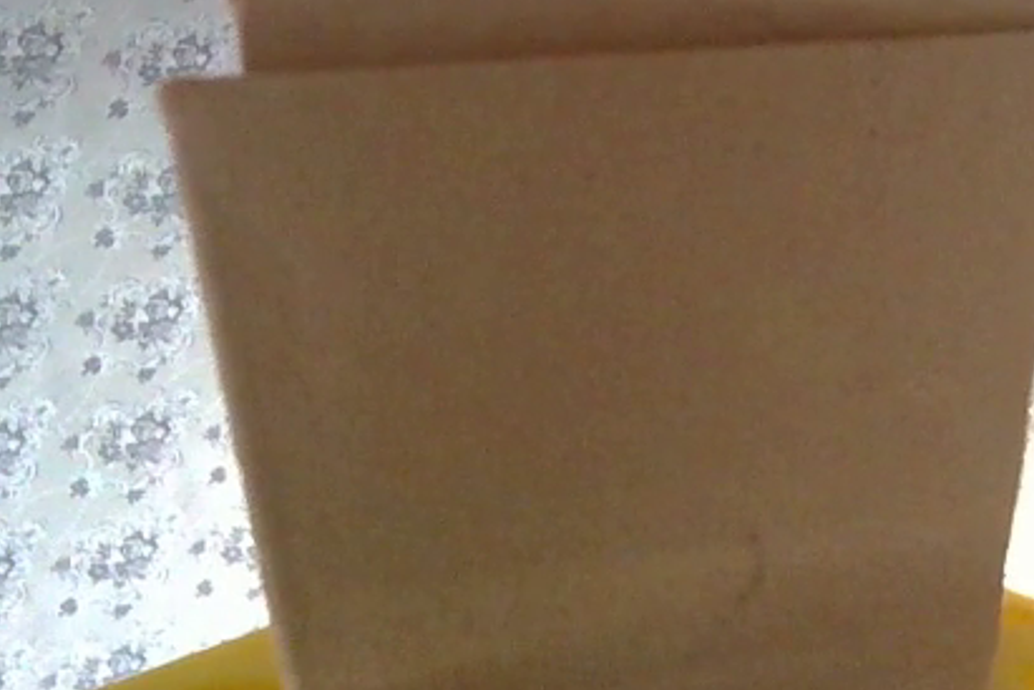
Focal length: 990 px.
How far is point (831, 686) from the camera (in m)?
0.06
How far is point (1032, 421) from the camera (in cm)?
23.0
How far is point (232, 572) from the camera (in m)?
0.72
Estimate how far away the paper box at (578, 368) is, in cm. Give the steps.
True size ≈ 4.3 cm
Opposite edges: (222, 368), (1030, 368)
Apparent size = 1030 - 222 = 808 px
Depth = focal length * true size / apparent size = 990 * 4.3 / 808 = 5.3 cm
